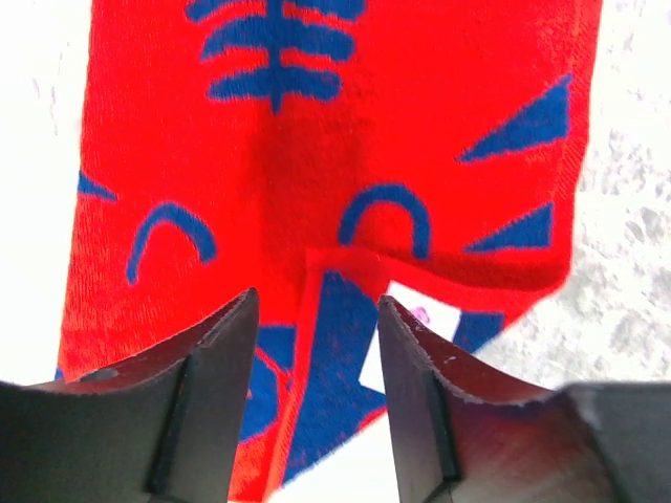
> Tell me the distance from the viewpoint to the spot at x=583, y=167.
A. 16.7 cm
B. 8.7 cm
A. 16.7 cm
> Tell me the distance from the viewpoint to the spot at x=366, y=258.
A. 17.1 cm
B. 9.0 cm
A. 17.1 cm
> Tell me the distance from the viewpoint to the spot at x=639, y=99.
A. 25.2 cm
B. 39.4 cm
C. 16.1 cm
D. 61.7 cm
C. 16.1 cm
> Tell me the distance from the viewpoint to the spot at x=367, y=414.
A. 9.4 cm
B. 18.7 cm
B. 18.7 cm
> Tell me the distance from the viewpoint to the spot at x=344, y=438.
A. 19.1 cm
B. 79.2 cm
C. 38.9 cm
A. 19.1 cm
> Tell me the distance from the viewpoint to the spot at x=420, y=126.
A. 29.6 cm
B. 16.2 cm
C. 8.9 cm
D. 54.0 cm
B. 16.2 cm
